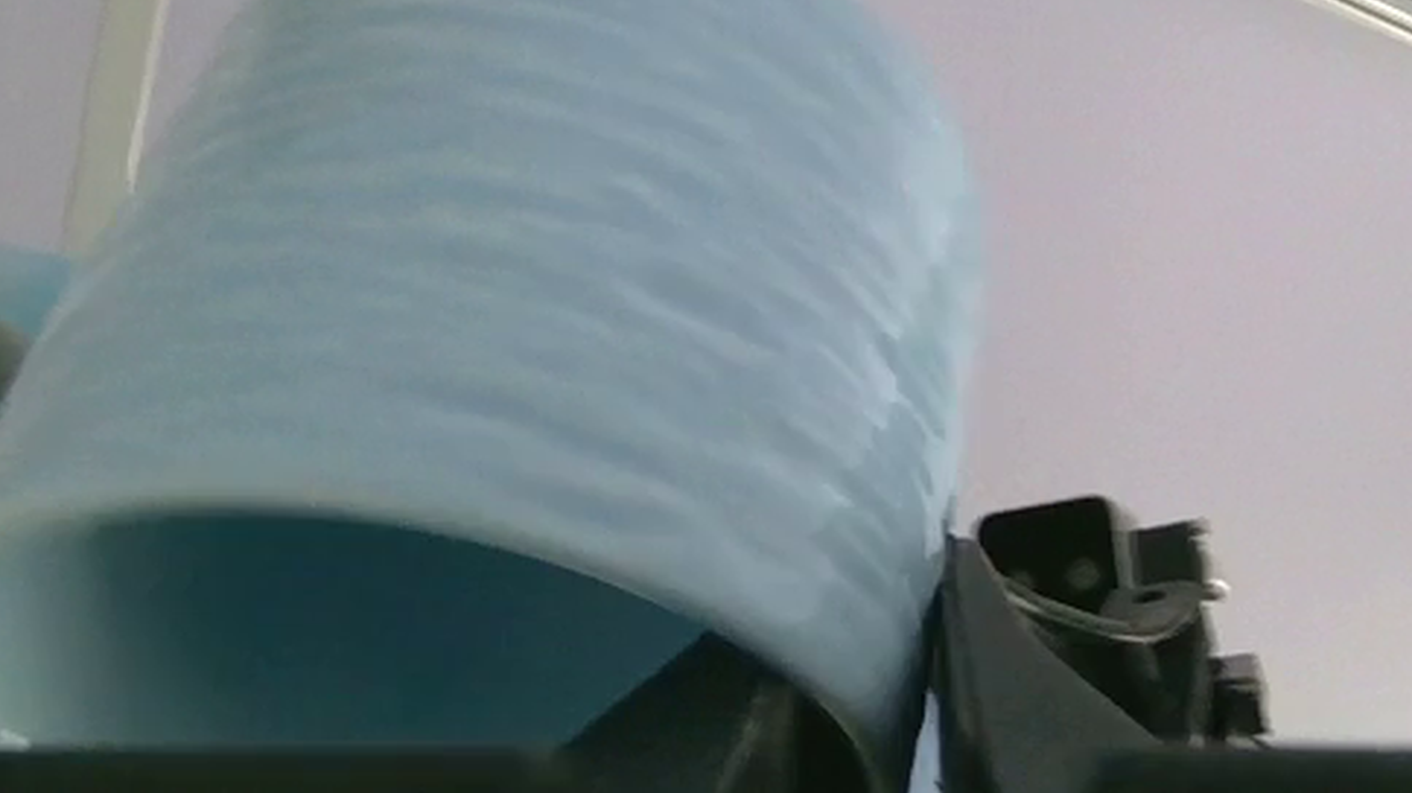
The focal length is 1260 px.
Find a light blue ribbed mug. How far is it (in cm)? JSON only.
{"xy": [488, 403], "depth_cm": 9.8}
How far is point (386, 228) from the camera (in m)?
0.105
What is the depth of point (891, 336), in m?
0.125
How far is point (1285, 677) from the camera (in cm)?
76.1
